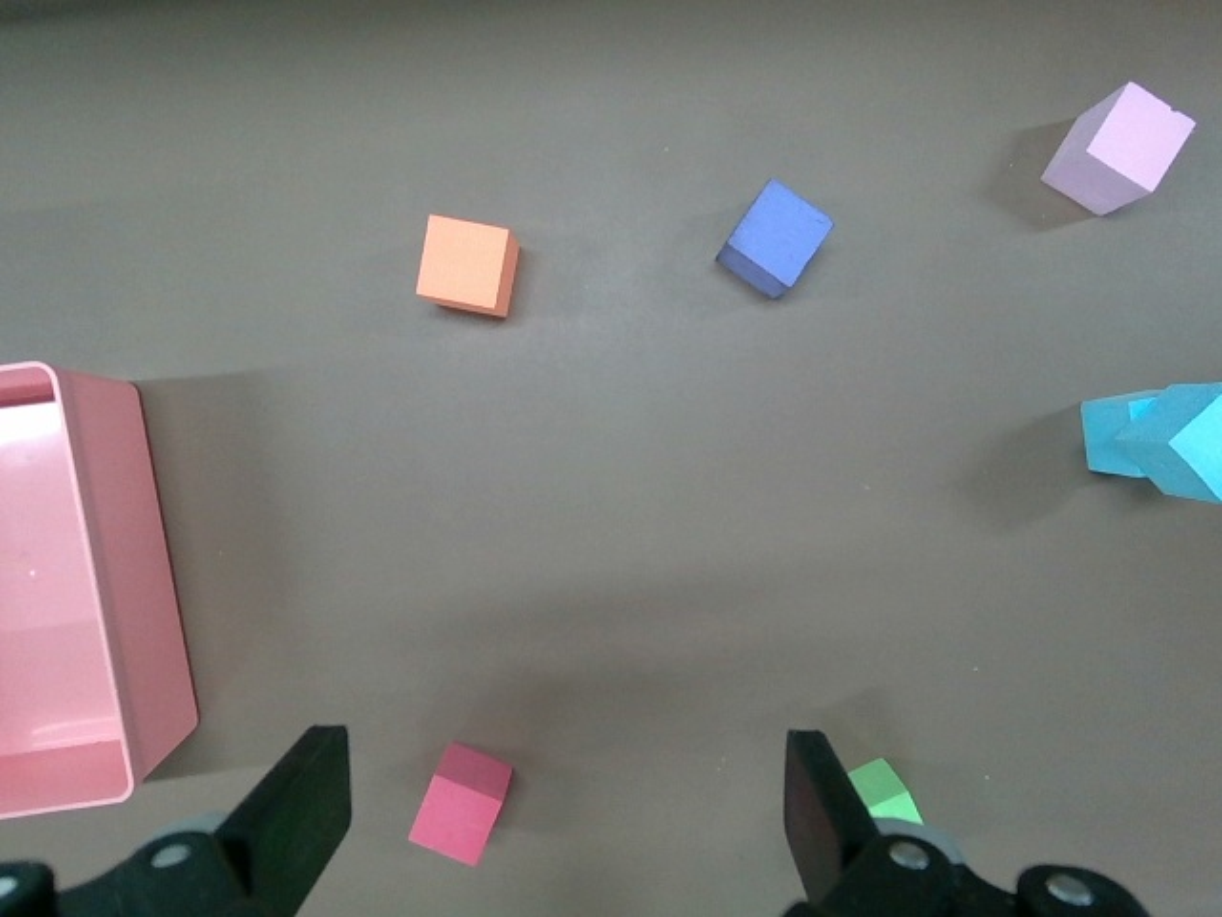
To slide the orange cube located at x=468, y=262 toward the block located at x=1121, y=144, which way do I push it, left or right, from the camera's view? Right.
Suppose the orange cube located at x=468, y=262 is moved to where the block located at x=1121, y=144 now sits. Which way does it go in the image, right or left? Right.
